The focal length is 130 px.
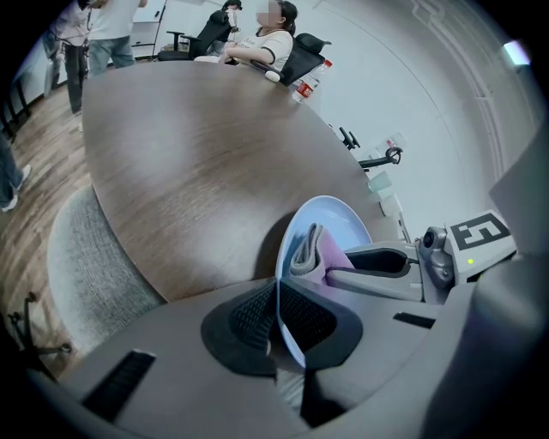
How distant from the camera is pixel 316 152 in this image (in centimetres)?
31.8

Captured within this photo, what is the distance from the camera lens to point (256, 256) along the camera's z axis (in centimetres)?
13.1

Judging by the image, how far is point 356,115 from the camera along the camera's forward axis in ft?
5.721

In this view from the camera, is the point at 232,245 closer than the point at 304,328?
No

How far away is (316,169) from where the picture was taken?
0.276 meters

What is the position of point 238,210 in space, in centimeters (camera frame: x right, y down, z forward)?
(-3.9, -0.7, 13.9)

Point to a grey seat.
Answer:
[95,258]

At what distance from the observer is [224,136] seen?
0.166 m

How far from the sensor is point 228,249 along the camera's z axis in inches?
4.67

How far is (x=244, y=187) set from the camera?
0.504 feet

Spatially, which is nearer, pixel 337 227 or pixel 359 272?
pixel 359 272

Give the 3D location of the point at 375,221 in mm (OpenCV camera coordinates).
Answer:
(362, 16, 402)

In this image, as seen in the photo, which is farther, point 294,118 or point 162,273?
point 294,118

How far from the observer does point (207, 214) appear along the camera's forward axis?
119mm

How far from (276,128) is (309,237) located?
24.7 centimetres

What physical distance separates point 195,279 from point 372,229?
461 mm

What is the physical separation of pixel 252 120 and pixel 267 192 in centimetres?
16.8

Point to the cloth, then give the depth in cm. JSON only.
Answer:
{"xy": [319, 252], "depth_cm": 13.6}

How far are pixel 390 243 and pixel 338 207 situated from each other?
0.094 m
